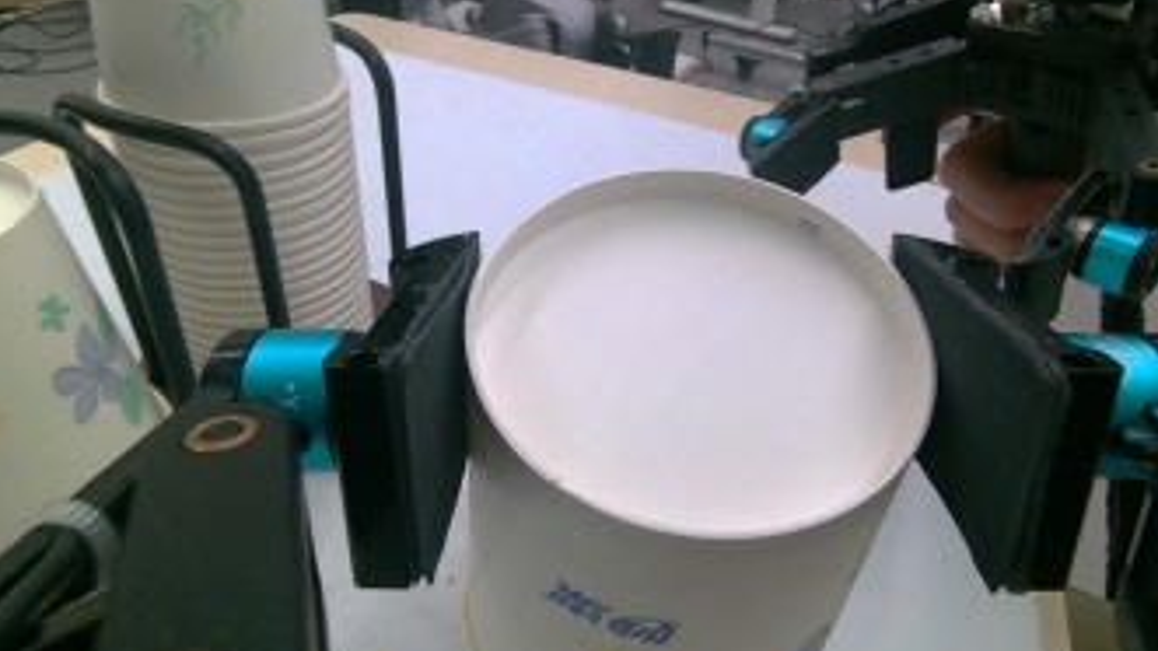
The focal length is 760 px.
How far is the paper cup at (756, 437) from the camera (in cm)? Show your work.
Real size ≈ 4.9 cm
Opposite edges: (474, 437), (918, 437)
Size in pixels = 918 − 474 = 444 px
Depth = focal length × real size ÷ size in pixels = 760 × 4.9 ÷ 444 = 8.4 cm
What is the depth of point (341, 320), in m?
0.277
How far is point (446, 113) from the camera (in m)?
0.514
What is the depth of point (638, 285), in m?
0.098
